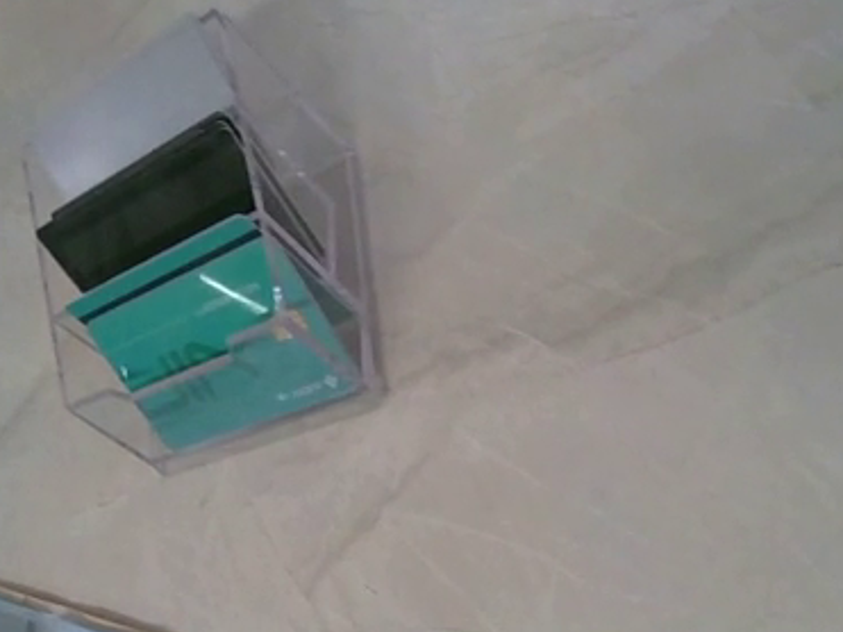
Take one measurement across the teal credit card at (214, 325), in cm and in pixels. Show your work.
Real span: about 6.4 cm
Edge pixels: (174, 249), (266, 421)
Apparent span = sqrt((266 - 174)^2 + (421 - 249)^2) = 195 px
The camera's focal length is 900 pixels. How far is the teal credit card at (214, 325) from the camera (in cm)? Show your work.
Depth = focal length * real span / apparent span = 900 * 6.4 / 195 = 29.5 cm
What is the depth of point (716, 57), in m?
0.241
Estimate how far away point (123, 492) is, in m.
0.358
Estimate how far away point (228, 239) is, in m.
0.271
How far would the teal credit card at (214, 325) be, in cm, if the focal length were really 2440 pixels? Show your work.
Depth = focal length * real span / apparent span = 2440 * 6.4 / 195 = 80.1 cm
